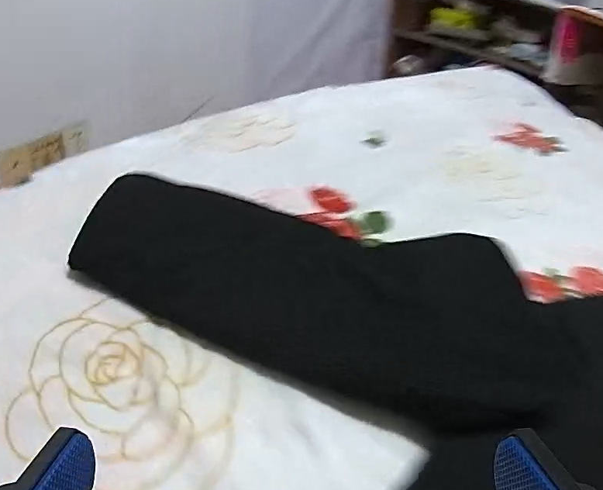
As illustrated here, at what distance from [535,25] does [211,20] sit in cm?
117.4

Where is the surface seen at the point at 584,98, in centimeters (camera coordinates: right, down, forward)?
(108.6, -59.8, 155.8)

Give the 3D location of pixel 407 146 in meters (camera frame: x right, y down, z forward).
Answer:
(0.156, -0.147, 0.687)

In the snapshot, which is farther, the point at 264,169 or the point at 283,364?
the point at 264,169

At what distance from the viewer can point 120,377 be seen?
32.9 centimetres

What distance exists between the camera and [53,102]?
3.475 ft

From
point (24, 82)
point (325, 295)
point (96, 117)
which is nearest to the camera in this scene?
point (325, 295)

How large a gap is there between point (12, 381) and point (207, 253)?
191 mm

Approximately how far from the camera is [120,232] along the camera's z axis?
0.391 metres

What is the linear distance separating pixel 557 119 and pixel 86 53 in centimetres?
116.6

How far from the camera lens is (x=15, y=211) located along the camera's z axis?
44.1 cm

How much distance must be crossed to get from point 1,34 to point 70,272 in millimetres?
879

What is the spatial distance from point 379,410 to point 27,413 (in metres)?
0.258

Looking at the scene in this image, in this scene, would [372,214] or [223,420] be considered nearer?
[223,420]

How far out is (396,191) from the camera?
58.6 cm

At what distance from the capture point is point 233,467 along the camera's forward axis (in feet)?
0.934

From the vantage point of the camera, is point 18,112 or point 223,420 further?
point 18,112

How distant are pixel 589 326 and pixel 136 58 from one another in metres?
1.214

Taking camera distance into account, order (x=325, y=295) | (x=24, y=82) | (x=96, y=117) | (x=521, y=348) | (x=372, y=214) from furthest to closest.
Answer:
(x=96, y=117)
(x=24, y=82)
(x=372, y=214)
(x=325, y=295)
(x=521, y=348)

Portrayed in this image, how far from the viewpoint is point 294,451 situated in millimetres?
297

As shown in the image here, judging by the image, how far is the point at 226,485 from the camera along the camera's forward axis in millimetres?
273

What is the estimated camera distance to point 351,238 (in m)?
0.467

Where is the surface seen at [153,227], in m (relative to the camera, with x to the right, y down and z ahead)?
(-0.128, -0.017, 0.400)
